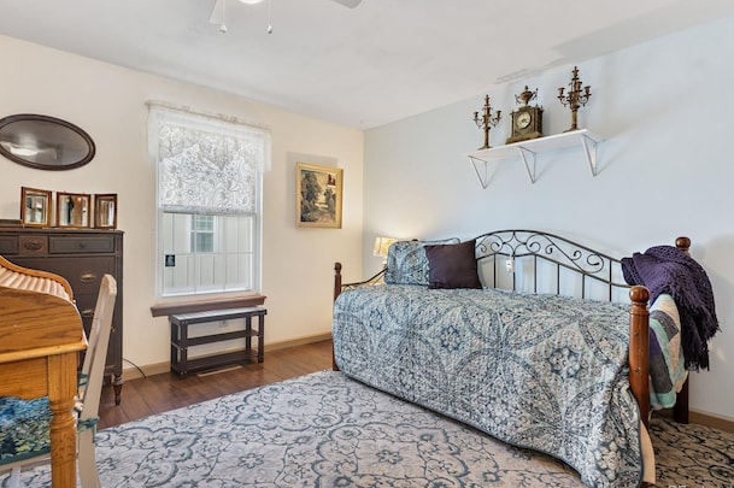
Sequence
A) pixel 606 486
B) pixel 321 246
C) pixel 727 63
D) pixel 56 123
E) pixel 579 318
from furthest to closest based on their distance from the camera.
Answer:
pixel 321 246 > pixel 56 123 > pixel 727 63 > pixel 579 318 > pixel 606 486

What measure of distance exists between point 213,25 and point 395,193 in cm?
242

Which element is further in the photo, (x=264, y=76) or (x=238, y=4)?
(x=264, y=76)

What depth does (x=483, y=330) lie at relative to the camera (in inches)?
85.0

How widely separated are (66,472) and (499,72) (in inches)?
131

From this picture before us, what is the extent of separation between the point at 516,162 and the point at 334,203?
200cm

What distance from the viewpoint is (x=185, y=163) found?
10.9ft

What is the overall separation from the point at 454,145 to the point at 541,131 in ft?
2.79

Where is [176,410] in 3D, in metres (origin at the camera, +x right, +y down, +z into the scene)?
(-1.25, 1.09, 2.49)

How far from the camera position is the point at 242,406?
2.55 m

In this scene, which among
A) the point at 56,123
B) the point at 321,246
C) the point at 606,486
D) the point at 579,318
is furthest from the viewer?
the point at 321,246

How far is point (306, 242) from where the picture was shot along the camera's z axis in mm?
4180

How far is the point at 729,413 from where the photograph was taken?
232 centimetres

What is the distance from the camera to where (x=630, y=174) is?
264 centimetres

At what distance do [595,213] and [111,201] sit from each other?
3.48 meters

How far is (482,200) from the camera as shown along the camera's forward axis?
3485 mm

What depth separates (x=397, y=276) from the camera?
11.5 ft

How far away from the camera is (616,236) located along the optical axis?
2696 mm

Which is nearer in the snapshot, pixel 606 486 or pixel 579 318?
pixel 606 486

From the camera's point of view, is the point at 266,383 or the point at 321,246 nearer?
the point at 266,383

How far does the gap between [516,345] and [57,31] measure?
3407 mm

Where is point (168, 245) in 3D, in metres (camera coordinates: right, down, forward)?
(-1.73, 0.01, 3.30)

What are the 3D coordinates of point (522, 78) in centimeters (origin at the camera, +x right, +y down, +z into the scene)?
(125, -133, 312)
